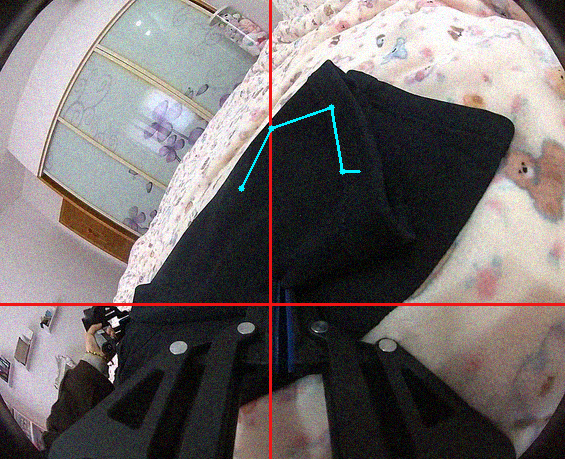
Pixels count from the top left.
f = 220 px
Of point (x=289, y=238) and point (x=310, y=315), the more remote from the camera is point (x=289, y=238).
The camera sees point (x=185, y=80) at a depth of 58.5 inches.
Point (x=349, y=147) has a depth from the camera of 3.9 inches.
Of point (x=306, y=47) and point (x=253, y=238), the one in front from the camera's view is point (x=253, y=238).
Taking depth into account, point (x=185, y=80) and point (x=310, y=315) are 85.7 inches apart.
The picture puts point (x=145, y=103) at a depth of 58.0 inches.
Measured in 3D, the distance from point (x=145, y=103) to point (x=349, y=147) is 87.5 inches.
